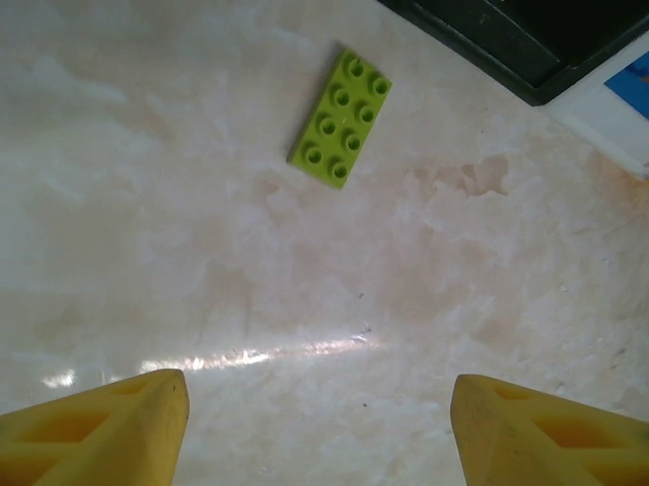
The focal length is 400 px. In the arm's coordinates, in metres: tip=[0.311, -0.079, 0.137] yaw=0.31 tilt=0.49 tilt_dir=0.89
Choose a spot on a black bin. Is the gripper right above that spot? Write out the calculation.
Black bin: at (507, 42)
Spot straight below the gripper: (220, 268)
Gap right in the image: about 0.137 m
Gap up in the image: about 0.115 m
Image right, in the arm's axes = (cos(yaw), sin(yaw)) = (cos(0.31), sin(0.31)) = (0.952, 0.305)
Image up, in the arm's axes = (-sin(yaw), cos(yaw)) = (-0.305, 0.952)
Move = gap right * image right + gap up * image up = 0.137 * (0.952, 0.305) + 0.115 * (-0.305, 0.952) = (0.095, 0.151) m
Target = tip + move = (0.311, -0.079) + (0.095, 0.151) = (0.406, 0.072) m
Distance to move = sqrt(0.095^2 + 0.151^2) = 0.178 m
Lined up (within 0.02 m)? 0.178 >= 0.02, so no
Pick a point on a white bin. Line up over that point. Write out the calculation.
White bin: at (608, 112)
Spot straight below the gripper: (220, 268)
Gap right in the image: about 0.220 m
Gap up in the image: about 0.086 m
Image right, in the arm's axes = (cos(yaw), sin(yaw)) = (cos(0.31), sin(0.31)) = (0.952, 0.305)
Image up, in the arm's axes = (-sin(yaw), cos(yaw)) = (-0.305, 0.952)
Move = gap right * image right + gap up * image up = 0.220 * (0.952, 0.305) + 0.086 * (-0.305, 0.952) = (0.183, 0.149) m
Target = tip + move = (0.311, -0.079) + (0.183, 0.149) = (0.494, 0.070) m
Distance to move = sqrt(0.183^2 + 0.149^2) = 0.236 m
Lined up before moving (within 0.02 m)? 0.236 >= 0.02, so no
